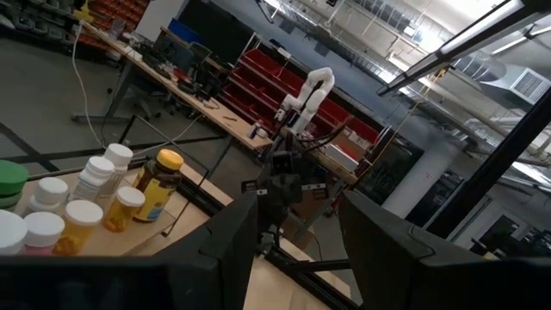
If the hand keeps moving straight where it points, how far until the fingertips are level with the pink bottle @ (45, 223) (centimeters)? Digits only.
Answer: 17.0
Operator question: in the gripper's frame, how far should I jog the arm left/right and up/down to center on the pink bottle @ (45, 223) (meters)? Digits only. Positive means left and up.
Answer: (0.273, -0.121)
